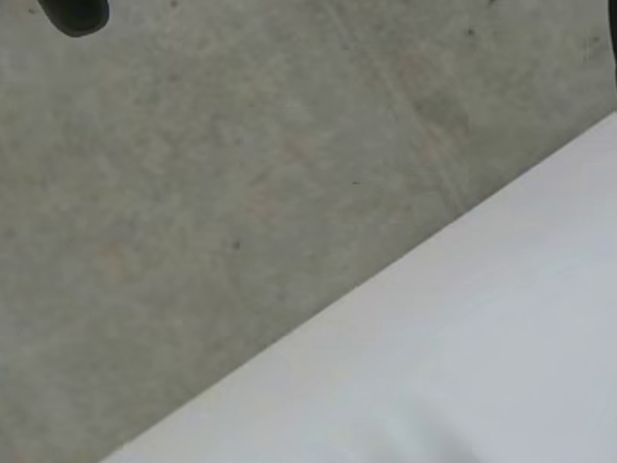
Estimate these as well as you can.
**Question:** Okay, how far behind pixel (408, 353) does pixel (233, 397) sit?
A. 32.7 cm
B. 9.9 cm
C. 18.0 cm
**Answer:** B

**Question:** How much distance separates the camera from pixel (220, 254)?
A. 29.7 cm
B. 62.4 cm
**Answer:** B

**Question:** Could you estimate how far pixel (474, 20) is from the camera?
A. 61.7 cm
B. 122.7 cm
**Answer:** A

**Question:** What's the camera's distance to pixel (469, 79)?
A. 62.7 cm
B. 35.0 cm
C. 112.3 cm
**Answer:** A

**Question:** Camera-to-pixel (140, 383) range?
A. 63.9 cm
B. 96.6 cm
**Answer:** A

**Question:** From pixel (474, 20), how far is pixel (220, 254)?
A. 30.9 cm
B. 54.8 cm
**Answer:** A

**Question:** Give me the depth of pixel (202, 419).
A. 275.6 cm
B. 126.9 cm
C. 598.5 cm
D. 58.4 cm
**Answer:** D

